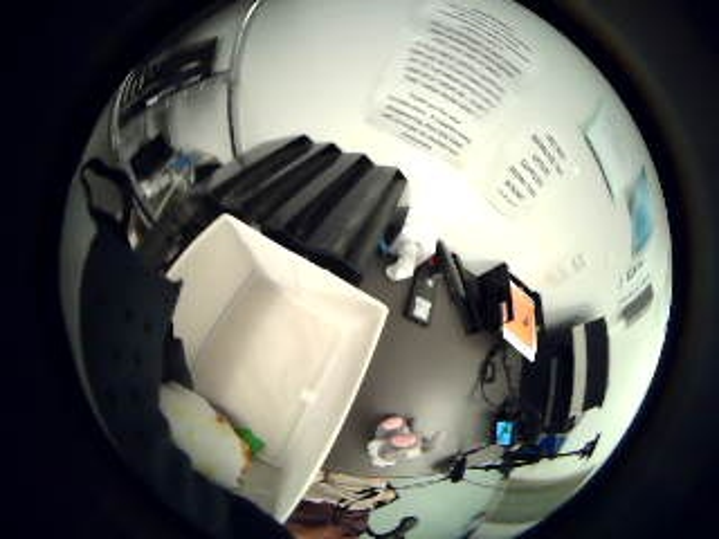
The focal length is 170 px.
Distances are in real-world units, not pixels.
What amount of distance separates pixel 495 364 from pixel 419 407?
1.109 ft

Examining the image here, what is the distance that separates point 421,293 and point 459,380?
0.980 feet

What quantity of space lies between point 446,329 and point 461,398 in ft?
0.740

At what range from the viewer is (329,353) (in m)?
0.320

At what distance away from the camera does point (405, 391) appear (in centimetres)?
34.6

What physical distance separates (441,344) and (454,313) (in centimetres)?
12.8

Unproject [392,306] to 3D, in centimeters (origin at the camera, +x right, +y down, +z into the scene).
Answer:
(7.8, 13.6, 47.7)

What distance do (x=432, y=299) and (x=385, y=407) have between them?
13.13 inches

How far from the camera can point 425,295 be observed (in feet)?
1.664

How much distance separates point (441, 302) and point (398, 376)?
0.276 metres

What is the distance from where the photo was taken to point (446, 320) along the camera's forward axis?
1.620 feet

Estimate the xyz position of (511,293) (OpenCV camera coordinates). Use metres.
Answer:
(0.518, 0.119, 0.473)

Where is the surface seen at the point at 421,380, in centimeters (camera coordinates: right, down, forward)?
(14.7, 31.8, 37.0)

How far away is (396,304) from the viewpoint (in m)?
0.485

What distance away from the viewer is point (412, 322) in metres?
0.460

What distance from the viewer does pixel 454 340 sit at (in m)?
0.461

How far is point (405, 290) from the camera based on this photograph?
519mm

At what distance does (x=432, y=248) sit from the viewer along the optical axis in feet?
1.789
